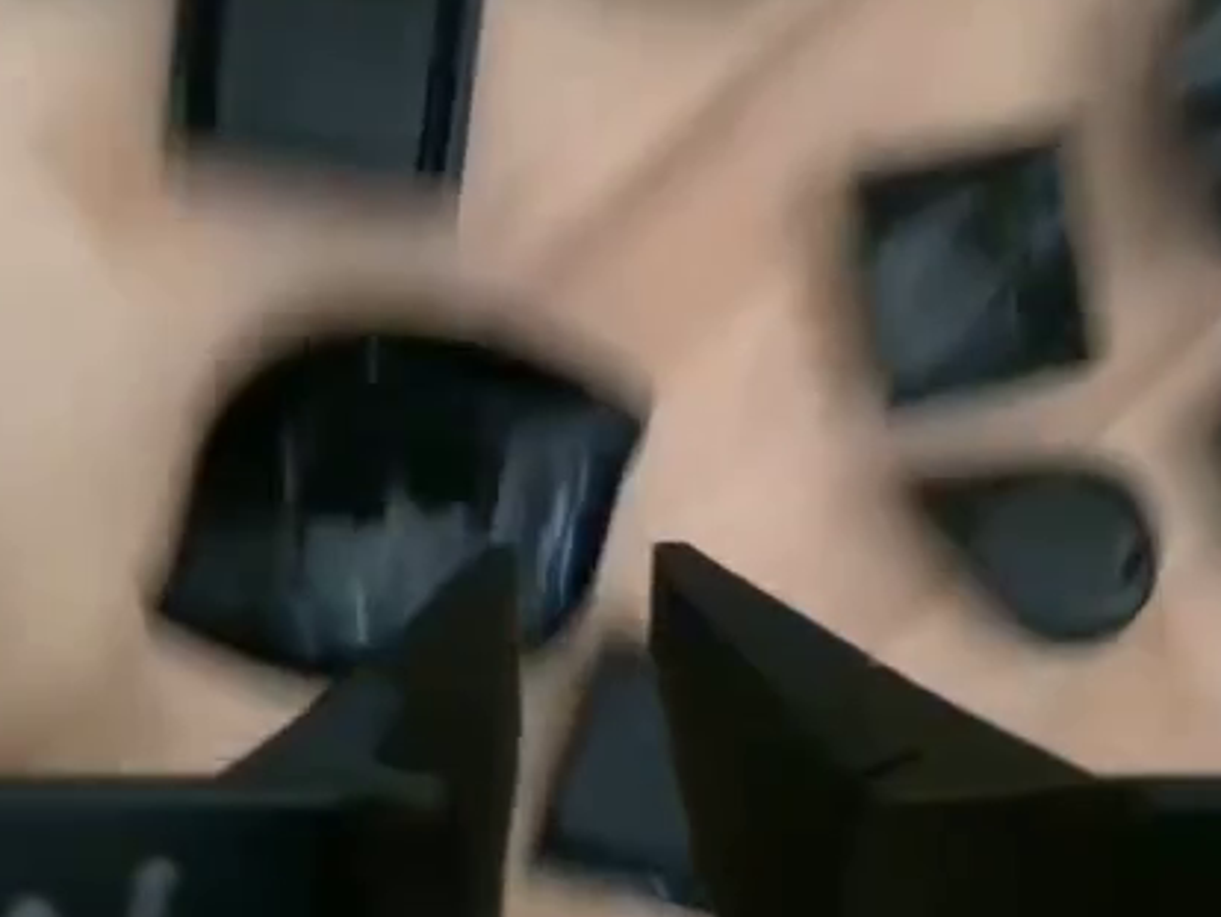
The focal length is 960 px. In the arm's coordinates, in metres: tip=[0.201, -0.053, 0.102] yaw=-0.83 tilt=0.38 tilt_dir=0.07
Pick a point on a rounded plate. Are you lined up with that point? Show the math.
Rounded plate: pixel (387, 490)
Where the gripper would land: (448, 495)
Error right in the picture ≈ -0.012 m
Error up in the picture ≈ 0.002 m
Picture right, in the arm's axes = (cos(yaw), sin(yaw)) = (cos(-0.83), sin(-0.83)) = (0.675, -0.738)
Picture up, in the arm's axes = (-sin(yaw), cos(yaw)) = (0.738, 0.675)
Move = error right × picture right + error up × picture up = -0.012 × (0.675, -0.738) + 0.002 × (0.738, 0.675) = (-0.007, 0.010) m
New position = tip + move = (0.201, -0.053) + (-0.007, 0.010) = (0.194, -0.043) m
Length of the move = √((-0.007)² + 0.010²) = 0.012 m
Lined up (within 0.02 m)? 0.012 < 0.02, so yes
